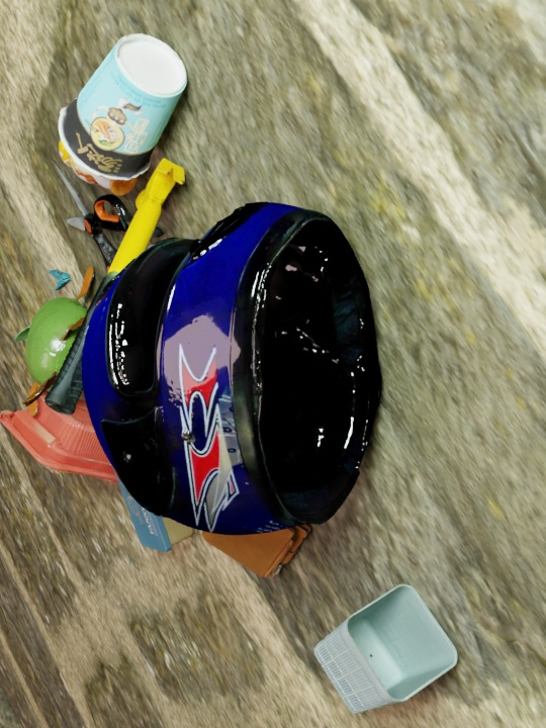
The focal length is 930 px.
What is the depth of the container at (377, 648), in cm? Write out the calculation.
Opposite edges: (335, 688), (437, 621)
Physical span ≈ 12.3 cm
Apparent span = √((437 − 335)² + (688 − 621)²) = 122 px
Distance = focal length × physical span ÷ apparent span = 930 × 12.3 ÷ 122 = 93.8 cm
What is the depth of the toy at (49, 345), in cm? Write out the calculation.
Opposite edges: (92, 267), (25, 405)
Physical span ≈ 21.1 cm
Apparent span = √((92 − 25)² + (405 − 267)²) = 153 px
Distance = focal length × physical span ÷ apparent span = 930 × 21.1 ÷ 153 = 128.3 cm
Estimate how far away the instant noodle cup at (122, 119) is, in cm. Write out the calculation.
Opposite edges: (173, 49), (77, 170)
Physical span ≈ 15.8 cm
Apparent span = √((173 − 77)² + (170 − 49)²) = 154 px
Distance = focal length × physical span ÷ apparent span = 930 × 15.8 ÷ 154 = 95.4 cm
